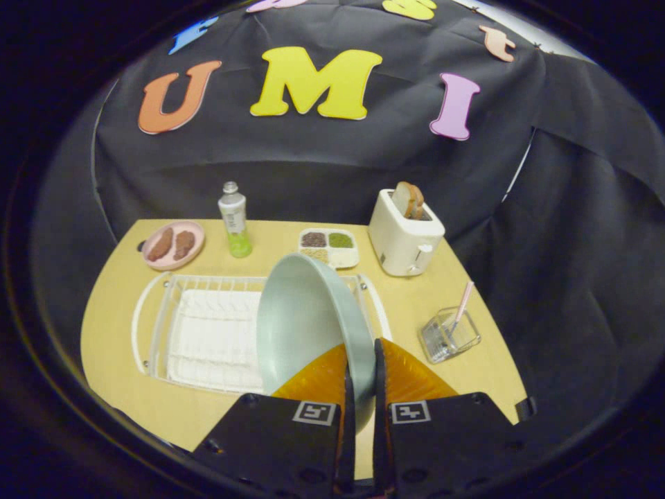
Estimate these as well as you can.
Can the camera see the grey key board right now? no
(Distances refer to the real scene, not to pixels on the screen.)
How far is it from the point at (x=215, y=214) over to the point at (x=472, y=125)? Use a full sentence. A straight line from the point at (x=215, y=214) to the point at (x=472, y=125) would be 104 centimeters long.
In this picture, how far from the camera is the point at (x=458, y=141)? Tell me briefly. The depth of the point at (x=458, y=141) is 63 centimeters.
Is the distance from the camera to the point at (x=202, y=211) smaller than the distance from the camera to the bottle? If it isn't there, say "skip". no
